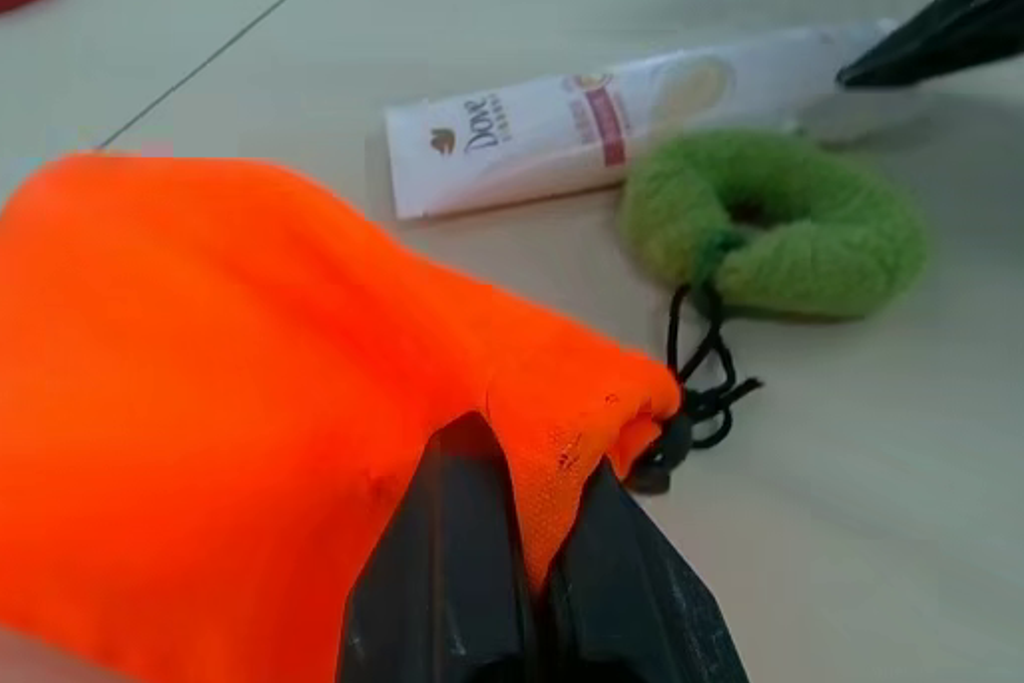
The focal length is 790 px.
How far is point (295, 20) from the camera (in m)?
0.334
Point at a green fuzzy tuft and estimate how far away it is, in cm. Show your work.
Pixel: (829, 245)
Opposite edges: (624, 203), (926, 244)
Size in the image = √((926 − 624)² + (244 − 203)²) = 305 px
True size ≈ 7.3 cm
Distance = focal length × true size ÷ size in the image = 790 × 7.3 ÷ 305 = 18.9 cm
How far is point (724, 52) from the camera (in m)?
0.236
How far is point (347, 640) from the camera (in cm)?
6.3
